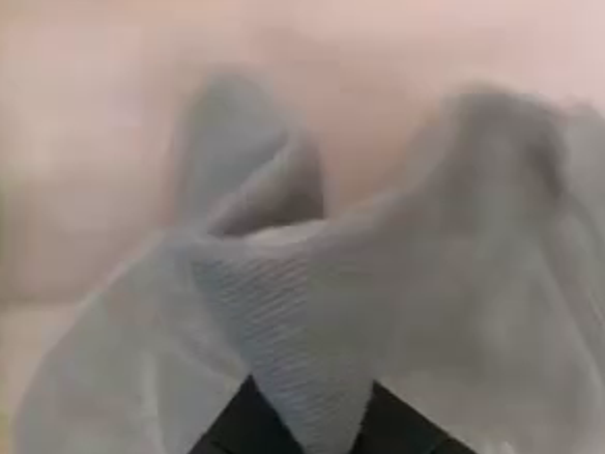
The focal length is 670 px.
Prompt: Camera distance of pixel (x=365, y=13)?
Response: About 22.2 centimeters

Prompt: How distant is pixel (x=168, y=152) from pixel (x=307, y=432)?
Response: About 16.5 centimeters

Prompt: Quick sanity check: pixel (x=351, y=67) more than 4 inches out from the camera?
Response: Yes

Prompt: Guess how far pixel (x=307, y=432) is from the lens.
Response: About 8.0 centimeters

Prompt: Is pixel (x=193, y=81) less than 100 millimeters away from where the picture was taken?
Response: No

